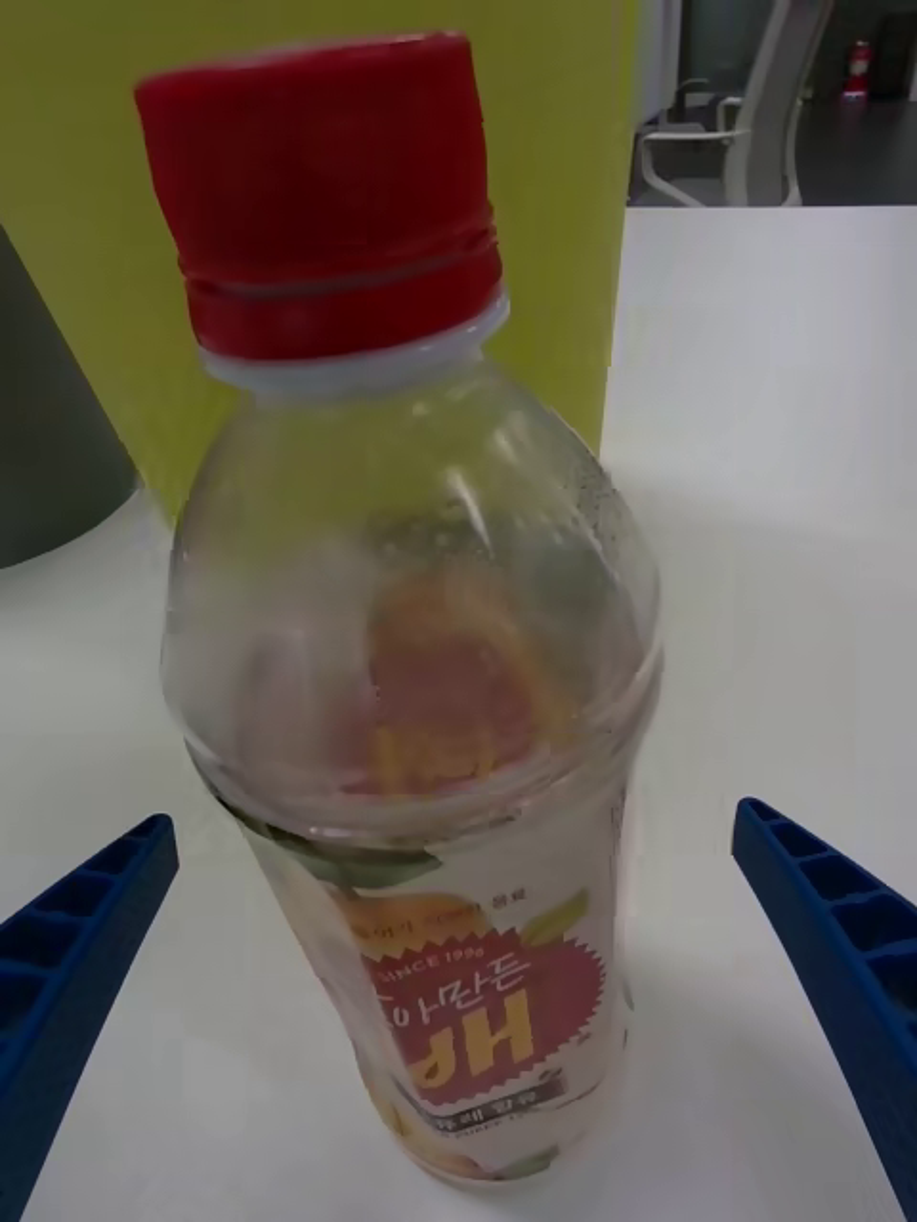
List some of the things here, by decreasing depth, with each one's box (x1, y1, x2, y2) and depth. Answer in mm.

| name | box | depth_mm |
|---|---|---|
| red fire extinguisher | [842, 40, 873, 101] | 3511 |
| gray office chair | [638, 0, 835, 206] | 1746 |
| plastic bottle with red cap | [136, 32, 661, 1182] | 76 |

